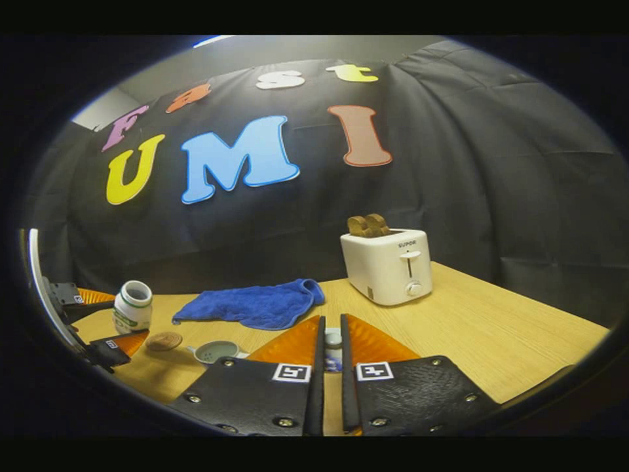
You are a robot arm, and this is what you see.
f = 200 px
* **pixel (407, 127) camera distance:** 17.9 inches
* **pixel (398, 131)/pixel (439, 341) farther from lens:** pixel (398, 131)
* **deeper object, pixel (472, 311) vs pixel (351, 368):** pixel (472, 311)
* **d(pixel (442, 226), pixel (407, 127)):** 14.2 inches
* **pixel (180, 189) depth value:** 18.2 inches
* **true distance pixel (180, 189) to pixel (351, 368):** 24.2 inches
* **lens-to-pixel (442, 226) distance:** 19.4 inches
